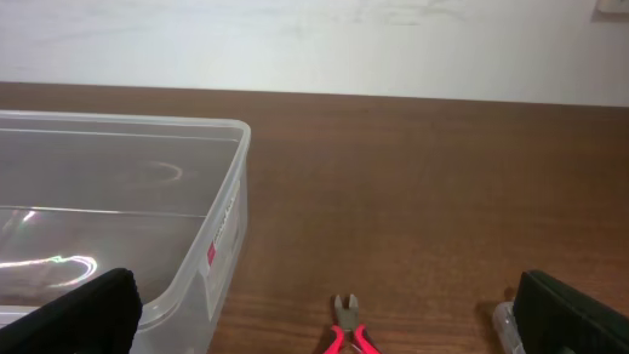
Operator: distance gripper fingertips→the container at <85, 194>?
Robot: 348 millimeters.
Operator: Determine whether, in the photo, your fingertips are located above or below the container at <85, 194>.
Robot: Below.
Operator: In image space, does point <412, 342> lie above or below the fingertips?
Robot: Below.
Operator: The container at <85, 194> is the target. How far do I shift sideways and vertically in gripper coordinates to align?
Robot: 225 millimeters to the left, then 121 millimeters down.
